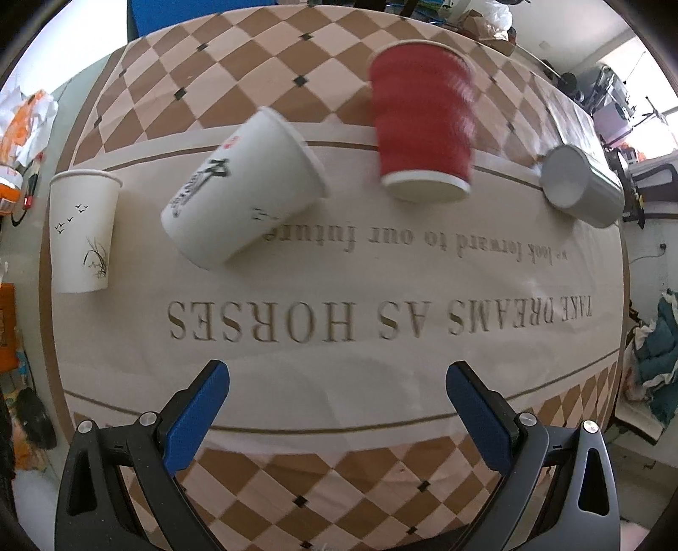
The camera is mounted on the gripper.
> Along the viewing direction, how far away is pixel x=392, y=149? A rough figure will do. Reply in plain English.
Pixel x=392, y=149 sits about 6 in away.
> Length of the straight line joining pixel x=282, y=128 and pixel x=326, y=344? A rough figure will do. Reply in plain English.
I get 6 in.
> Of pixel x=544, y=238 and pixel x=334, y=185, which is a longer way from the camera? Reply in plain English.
Pixel x=544, y=238, by depth.
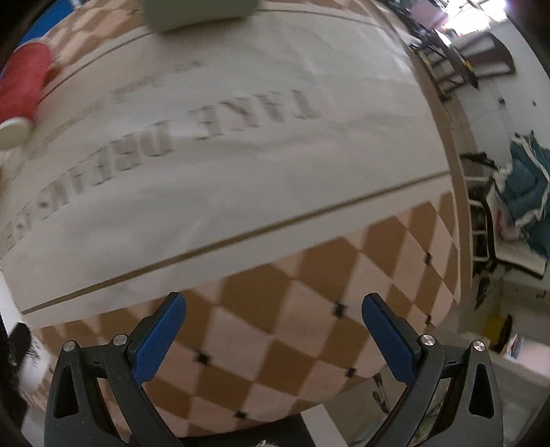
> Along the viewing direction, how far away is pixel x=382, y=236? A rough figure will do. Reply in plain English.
Pixel x=382, y=236 sits about 7 in away.
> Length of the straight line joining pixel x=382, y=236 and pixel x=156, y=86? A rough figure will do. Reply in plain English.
I get 10 in.
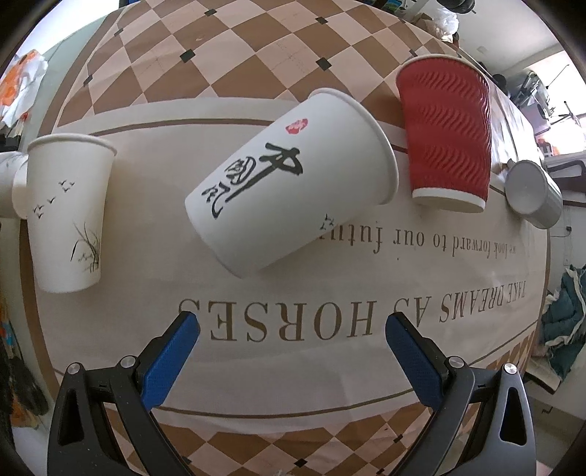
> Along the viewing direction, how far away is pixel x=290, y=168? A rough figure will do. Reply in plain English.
Pixel x=290, y=168 sits about 3 in away.
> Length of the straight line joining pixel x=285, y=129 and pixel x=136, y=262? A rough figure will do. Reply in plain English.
I get 5 in.
